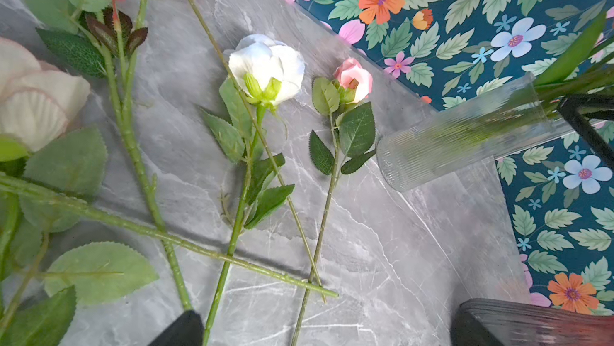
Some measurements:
Prompt: how far left-right is the small pink rose @ (353,76) relative to the hand
Measure in inches. A rough figure will do.
Response: right by 1 inch

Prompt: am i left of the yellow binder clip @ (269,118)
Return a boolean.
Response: not visible

